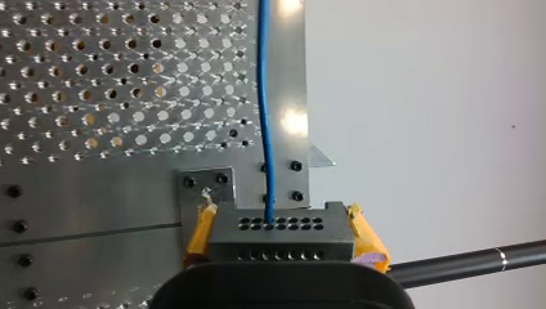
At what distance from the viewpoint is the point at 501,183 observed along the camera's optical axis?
0.47 meters

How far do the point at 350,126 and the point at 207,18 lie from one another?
7.27 inches

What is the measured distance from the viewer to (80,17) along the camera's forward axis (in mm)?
311

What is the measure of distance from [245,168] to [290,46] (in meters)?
0.12

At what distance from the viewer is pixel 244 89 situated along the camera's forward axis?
0.35 meters

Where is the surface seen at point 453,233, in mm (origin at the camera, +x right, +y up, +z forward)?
(217, -83, 472)

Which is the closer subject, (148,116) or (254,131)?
(148,116)

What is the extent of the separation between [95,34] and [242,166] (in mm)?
164

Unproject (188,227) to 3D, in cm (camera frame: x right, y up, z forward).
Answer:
(-7.9, -5.7, 35.4)

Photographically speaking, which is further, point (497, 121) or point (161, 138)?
point (497, 121)

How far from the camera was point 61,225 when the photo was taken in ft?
1.09

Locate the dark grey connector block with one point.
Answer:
[281, 232]

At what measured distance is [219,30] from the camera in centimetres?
33.7

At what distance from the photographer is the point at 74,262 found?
33.9 centimetres

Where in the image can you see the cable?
(264,102)

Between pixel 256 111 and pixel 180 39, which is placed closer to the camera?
pixel 180 39

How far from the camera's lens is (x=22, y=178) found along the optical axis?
0.32 m

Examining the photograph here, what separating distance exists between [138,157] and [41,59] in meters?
0.11

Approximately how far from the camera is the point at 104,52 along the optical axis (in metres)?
0.32
